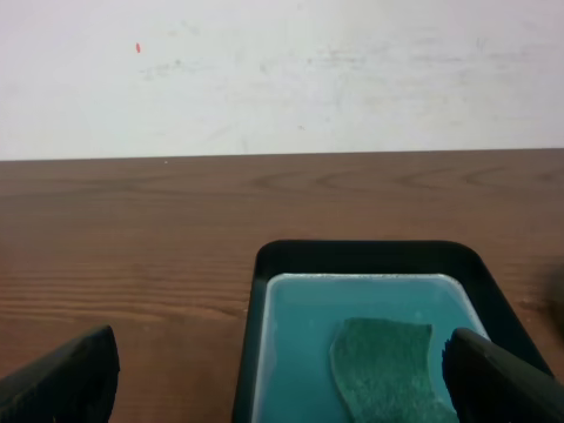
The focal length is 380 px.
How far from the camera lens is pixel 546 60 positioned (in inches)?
21.44

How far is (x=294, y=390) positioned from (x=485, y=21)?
530 mm

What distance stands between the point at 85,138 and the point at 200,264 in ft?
1.158

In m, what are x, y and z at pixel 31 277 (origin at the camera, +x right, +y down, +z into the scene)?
(-0.244, 0.065, 0.367)

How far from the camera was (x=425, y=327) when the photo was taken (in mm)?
282

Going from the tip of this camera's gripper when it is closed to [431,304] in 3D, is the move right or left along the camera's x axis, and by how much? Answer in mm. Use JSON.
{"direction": "right", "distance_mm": 126}

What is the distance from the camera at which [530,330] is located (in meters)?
0.299

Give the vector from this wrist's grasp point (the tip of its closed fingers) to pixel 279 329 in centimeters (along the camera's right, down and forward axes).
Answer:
(-0.1, 5.9, 20.6)

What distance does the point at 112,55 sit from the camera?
0.526 meters

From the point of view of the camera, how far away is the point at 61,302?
33.8cm

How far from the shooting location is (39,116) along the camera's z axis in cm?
57.5

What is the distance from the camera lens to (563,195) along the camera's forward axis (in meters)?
0.477

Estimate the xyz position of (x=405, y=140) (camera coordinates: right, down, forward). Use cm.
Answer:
(19.3, -11.1, 59.4)

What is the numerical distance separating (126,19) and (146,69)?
66 mm

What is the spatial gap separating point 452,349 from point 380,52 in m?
0.510

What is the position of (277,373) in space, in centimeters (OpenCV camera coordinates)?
(-0.3, 11.4, 26.8)

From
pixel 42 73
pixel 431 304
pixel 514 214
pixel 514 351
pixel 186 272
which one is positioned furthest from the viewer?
pixel 42 73

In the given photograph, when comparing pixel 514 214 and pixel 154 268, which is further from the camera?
pixel 514 214

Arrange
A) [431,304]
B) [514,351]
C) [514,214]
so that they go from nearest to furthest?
[514,351] → [431,304] → [514,214]

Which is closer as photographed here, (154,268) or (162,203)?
(154,268)

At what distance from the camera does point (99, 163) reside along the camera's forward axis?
59.1cm

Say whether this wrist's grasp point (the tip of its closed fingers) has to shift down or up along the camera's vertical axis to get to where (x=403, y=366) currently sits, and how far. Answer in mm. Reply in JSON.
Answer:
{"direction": "down", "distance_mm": 68}

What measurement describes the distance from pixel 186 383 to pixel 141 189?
31.6 cm

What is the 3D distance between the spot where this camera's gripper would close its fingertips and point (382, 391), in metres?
0.176

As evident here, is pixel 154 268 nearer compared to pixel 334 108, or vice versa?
pixel 154 268

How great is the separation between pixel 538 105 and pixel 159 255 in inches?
23.03

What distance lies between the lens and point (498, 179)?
0.519m
